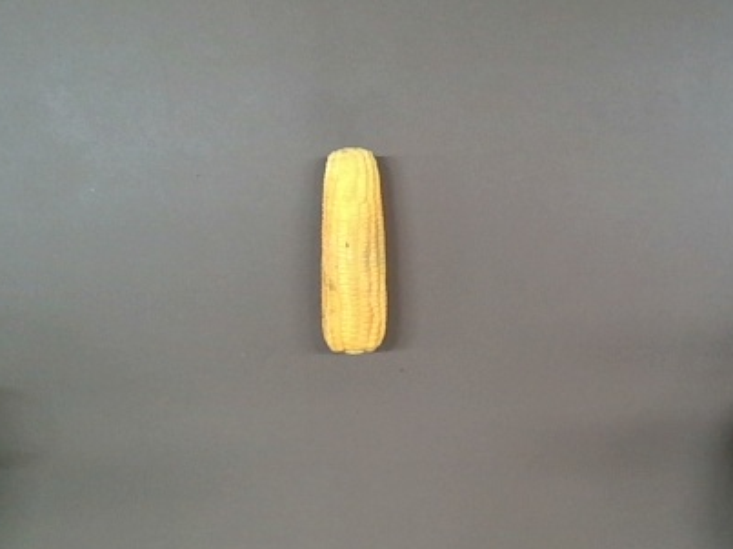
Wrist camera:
[request] Before I do anything, I need to know how wide the corn near [353, 248] is. A rough figure will do. Don't use digits.
[reply] Five centimetres
[request] Give an estimate of the overall length of the corn near [353, 248]. A rough figure will do. Don't use digits.
[reply] Fifteen centimetres
